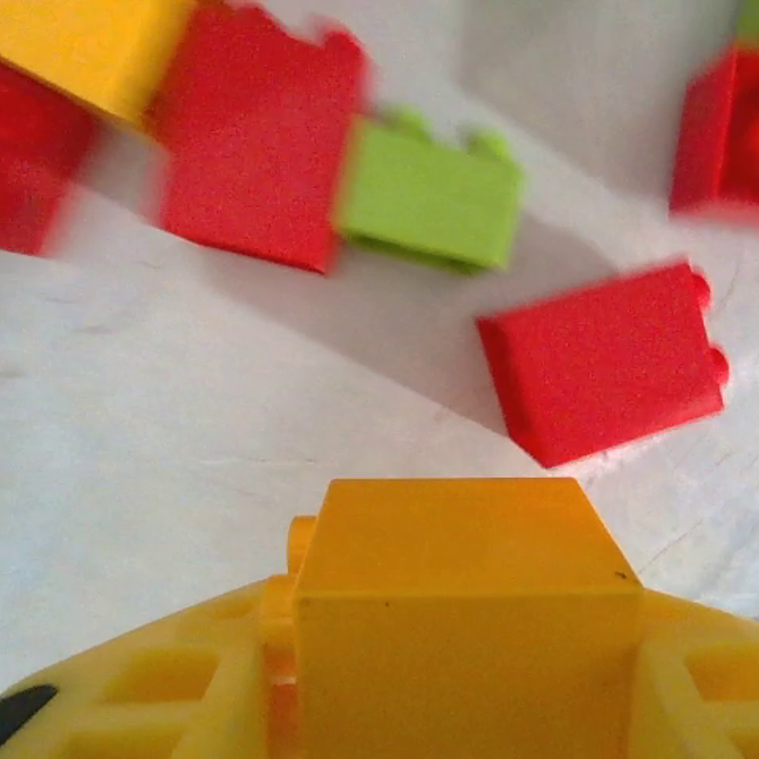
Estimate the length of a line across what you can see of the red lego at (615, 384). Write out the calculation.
Physical span ≈ 3.0 cm
Endpoints: (587, 289), (632, 439)
Apparent span = √((632 − 587)² + (439 − 289)²) = 157 px
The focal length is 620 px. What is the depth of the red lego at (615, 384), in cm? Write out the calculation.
Depth = focal length × physical span / apparent span = 620 × 3.0 / 157 = 11.8 cm
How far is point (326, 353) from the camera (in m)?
0.143
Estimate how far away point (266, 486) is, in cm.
14.5
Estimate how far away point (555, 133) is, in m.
0.144
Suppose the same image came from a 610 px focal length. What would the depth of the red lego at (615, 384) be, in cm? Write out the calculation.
Depth = focal length × physical span / apparent span = 610 × 3.0 / 157 = 11.7 cm
